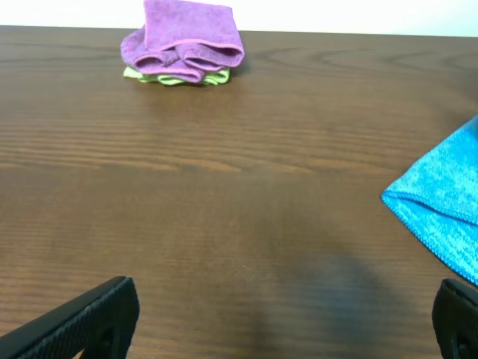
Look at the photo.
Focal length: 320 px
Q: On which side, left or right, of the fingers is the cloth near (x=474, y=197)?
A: Right.
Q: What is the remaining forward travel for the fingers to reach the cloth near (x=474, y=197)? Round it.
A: 19 cm.
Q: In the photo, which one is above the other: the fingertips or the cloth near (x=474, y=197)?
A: The cloth near (x=474, y=197).
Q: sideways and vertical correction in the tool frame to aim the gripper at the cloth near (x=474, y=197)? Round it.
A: Right 18 cm, down 7 cm.
